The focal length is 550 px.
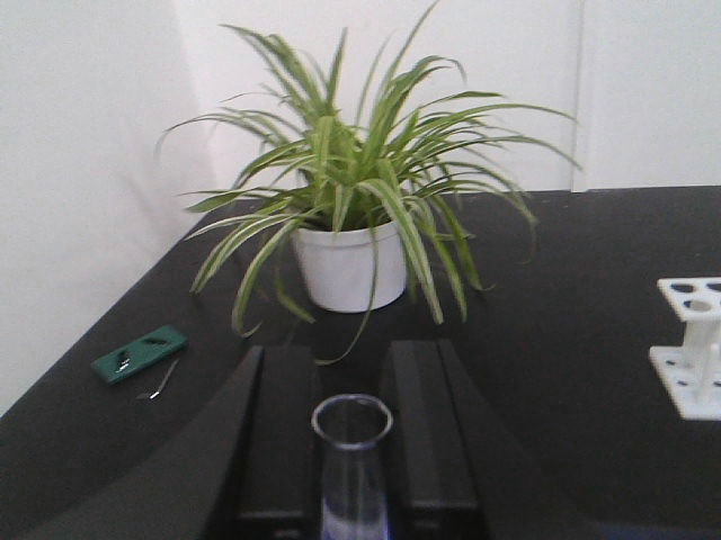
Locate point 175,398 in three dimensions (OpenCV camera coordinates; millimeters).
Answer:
(-193, 169, 619)

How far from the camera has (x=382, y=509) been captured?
0.093 m

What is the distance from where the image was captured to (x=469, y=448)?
0.272 ft

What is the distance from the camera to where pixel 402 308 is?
737 mm

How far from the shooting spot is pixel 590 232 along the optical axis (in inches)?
34.80

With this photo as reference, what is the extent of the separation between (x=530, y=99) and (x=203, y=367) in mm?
721

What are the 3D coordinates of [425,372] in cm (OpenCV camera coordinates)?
(1.4, 2.4, 10.5)

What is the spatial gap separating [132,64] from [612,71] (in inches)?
31.34

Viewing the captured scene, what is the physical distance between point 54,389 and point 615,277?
723mm

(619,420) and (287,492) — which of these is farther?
(619,420)

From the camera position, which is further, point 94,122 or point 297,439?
point 94,122

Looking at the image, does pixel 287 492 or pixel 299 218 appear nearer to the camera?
pixel 287 492

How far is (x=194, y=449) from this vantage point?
8.0 cm

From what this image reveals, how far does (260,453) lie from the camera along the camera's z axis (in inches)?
3.38

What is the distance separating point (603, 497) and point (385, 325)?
0.316m

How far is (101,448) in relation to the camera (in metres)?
0.560

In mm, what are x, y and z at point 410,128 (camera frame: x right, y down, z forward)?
(76, -146, 688)

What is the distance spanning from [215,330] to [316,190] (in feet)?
0.766

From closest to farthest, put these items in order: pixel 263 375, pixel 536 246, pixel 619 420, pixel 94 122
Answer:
pixel 263 375, pixel 619 420, pixel 94 122, pixel 536 246

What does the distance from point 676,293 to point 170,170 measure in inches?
31.82

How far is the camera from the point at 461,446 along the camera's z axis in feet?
0.280

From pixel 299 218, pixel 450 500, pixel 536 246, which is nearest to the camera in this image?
pixel 450 500

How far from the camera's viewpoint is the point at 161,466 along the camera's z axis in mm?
77
